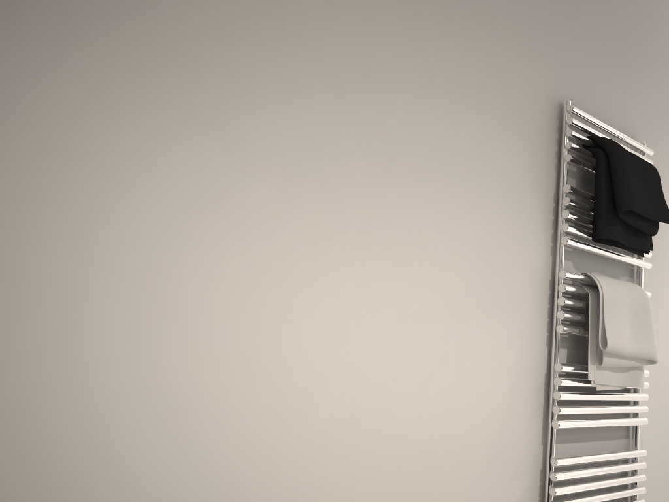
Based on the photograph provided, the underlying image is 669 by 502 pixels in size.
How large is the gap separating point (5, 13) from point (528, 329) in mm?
1261

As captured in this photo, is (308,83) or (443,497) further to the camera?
(443,497)

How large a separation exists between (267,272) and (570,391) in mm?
925

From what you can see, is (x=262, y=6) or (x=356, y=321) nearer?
(x=262, y=6)

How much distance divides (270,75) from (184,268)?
0.37m

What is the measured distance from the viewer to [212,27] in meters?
0.96

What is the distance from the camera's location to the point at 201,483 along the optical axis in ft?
2.97

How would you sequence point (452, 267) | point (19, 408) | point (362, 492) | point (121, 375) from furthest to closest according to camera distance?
point (452, 267)
point (362, 492)
point (121, 375)
point (19, 408)

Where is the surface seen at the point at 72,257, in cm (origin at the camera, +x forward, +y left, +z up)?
(81, 37, -4)

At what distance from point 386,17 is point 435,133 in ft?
0.87

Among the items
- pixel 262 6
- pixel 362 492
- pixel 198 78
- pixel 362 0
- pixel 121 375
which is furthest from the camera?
pixel 362 0

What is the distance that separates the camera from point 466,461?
1278mm

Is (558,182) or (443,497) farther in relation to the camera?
(558,182)

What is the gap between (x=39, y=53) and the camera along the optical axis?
797 millimetres

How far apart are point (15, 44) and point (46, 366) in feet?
1.43

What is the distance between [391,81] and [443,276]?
1.42ft

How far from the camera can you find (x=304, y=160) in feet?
3.47

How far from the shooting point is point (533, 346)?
4.77 ft

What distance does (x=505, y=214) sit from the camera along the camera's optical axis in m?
1.42

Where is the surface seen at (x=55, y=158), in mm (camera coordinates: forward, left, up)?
(802, 386, 102)

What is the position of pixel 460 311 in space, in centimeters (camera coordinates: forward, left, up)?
(129, -28, -18)

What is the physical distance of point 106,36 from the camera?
85cm

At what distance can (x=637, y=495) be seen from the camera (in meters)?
1.68
